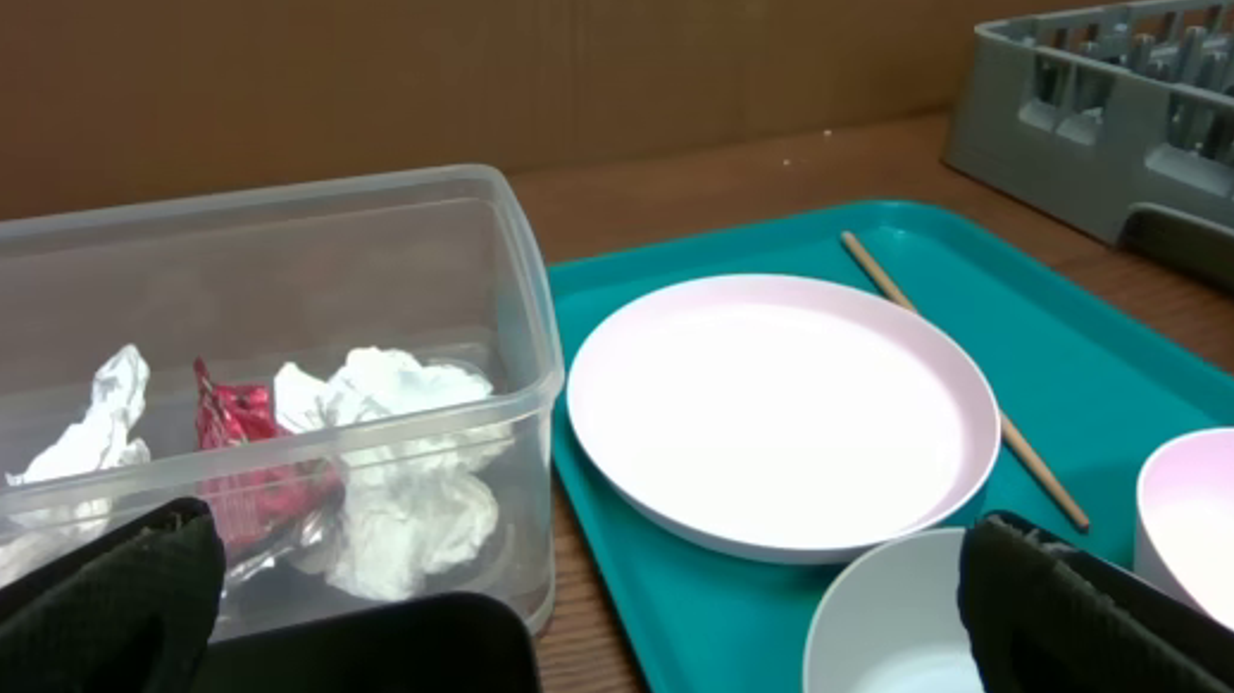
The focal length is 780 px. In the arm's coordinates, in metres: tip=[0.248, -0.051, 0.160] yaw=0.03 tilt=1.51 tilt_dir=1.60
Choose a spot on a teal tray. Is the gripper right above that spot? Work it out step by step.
Teal tray: at (1104, 389)
Going straight down, the gripper lands: below the image
Error right in the image: about 0.239 m
Error up in the image: about 0.225 m
Image right, in the arm's axes = (cos(yaw), sin(yaw)) = (cos(0.03), sin(0.03)) = (1.000, 0.030)
Image up, in the arm's axes = (-sin(yaw), cos(yaw)) = (-0.030, 1.000)
Move = error right * image right + error up * image up = 0.239 * (1.000, 0.030) + 0.225 * (-0.030, 1.000) = (0.232, 0.232) m
New position = tip + move = (0.248, -0.051) + (0.232, 0.232) = (0.480, 0.181) m
Length of the move = sqrt(0.232^2 + 0.232^2) = 0.328 m
Lined up (within 0.02 m)? 0.328 >= 0.02, so no
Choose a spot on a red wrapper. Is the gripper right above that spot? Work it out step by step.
Red wrapper: at (263, 501)
Going straight down, the gripper lands: below the image
Error right in the image: about -0.098 m
Error up in the image: about 0.095 m
Image right, in the arm's axes = (cos(yaw), sin(yaw)) = (cos(0.03), sin(0.03)) = (1.000, 0.030)
Image up, in the arm's axes = (-sin(yaw), cos(yaw)) = (-0.030, 1.000)
Move = error right * image right + error up * image up = -0.098 * (1.000, 0.030) + 0.095 * (-0.030, 1.000) = (-0.101, 0.092) m
New position = tip + move = (0.248, -0.051) + (-0.101, 0.092) = (0.147, 0.041) m
Length of the move = sqrt((-0.101)^2 + 0.092^2) = 0.137 m
Lined up (within 0.02 m)? 0.137 >= 0.02, so no
